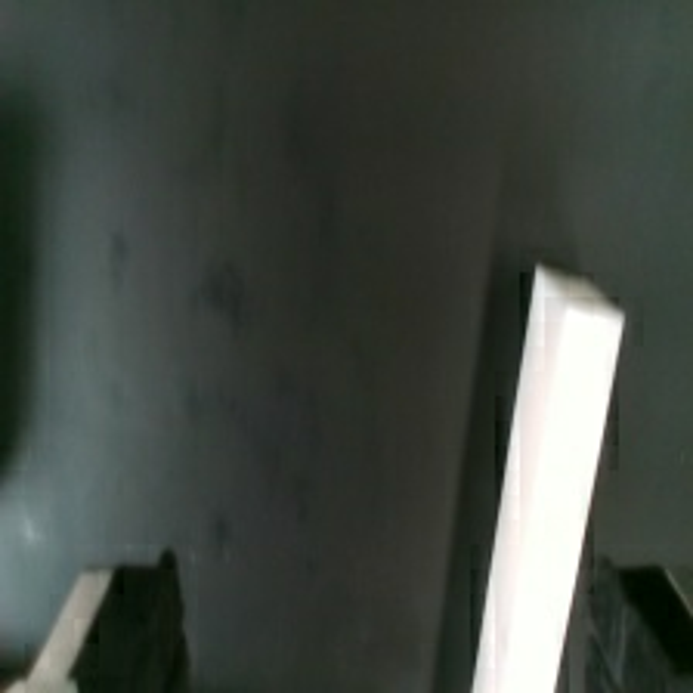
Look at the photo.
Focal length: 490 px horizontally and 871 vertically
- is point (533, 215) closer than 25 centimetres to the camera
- yes
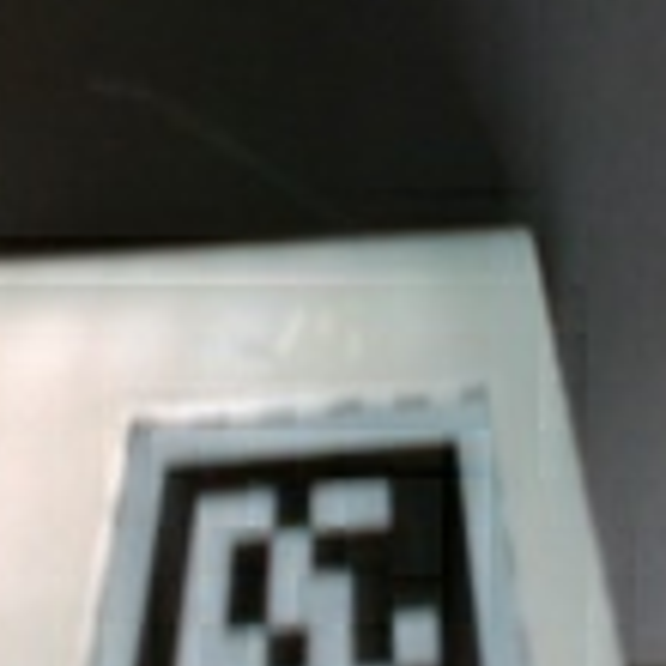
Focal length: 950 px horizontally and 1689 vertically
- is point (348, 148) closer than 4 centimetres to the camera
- no
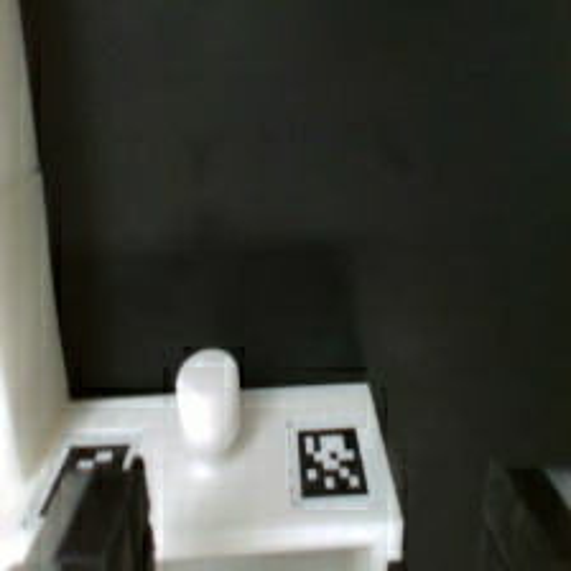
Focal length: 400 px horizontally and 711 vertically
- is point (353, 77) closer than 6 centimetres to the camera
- no
